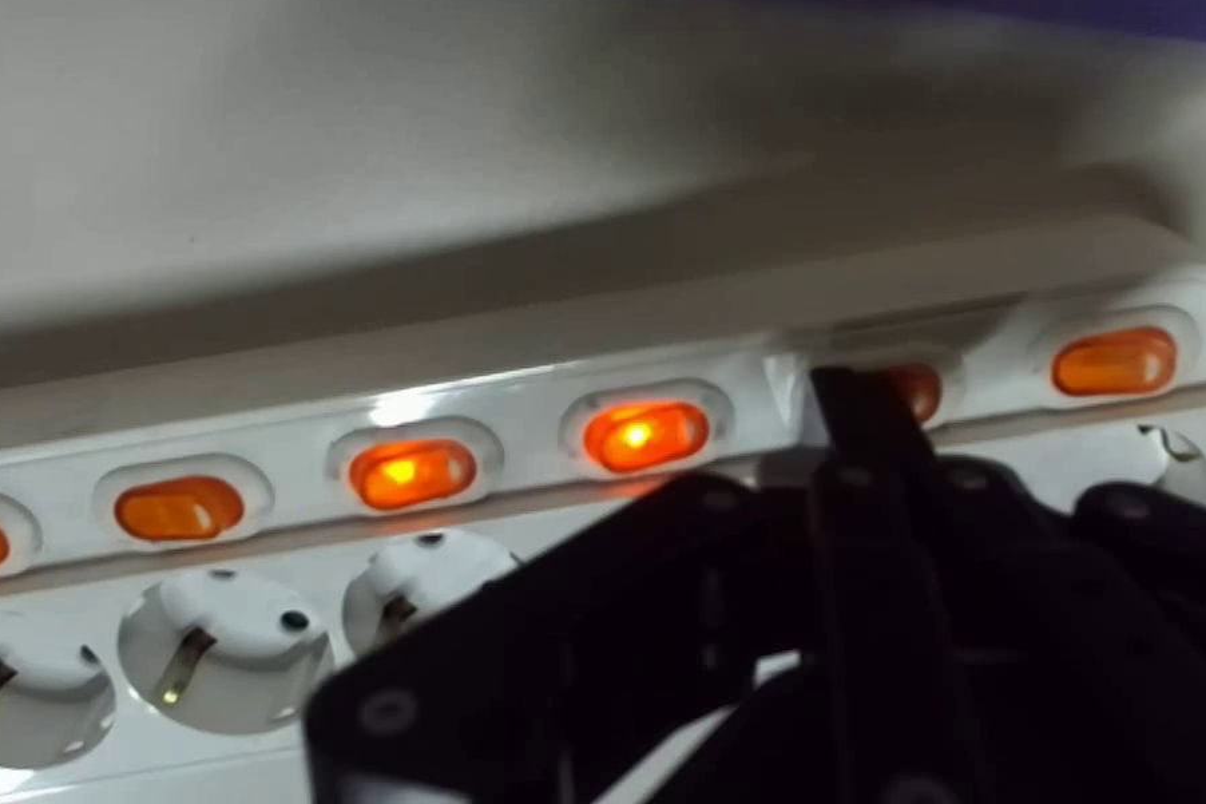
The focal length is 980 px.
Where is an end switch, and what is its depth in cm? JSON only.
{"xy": [1115, 360], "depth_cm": 17.4}
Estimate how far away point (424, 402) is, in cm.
16.6
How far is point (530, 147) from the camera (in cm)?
18.9
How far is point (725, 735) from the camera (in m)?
0.087
